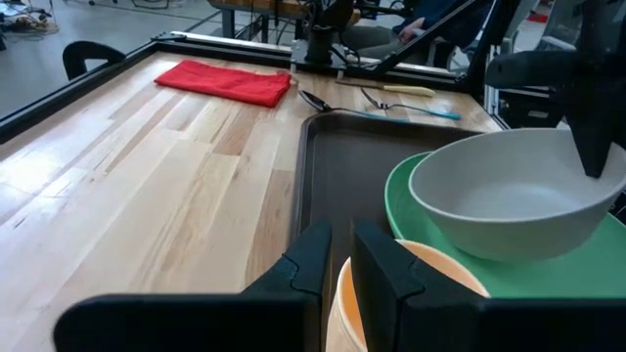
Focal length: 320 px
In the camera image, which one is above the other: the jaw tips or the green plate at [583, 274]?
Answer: the jaw tips
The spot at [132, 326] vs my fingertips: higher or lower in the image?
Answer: lower
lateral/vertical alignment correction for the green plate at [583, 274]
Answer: 251 mm to the right; 136 mm down
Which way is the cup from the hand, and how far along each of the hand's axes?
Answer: 4 mm to the right; 69 mm down; 24 mm forward
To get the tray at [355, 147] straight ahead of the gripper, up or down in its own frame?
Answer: down
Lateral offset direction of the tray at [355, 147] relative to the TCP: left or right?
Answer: right
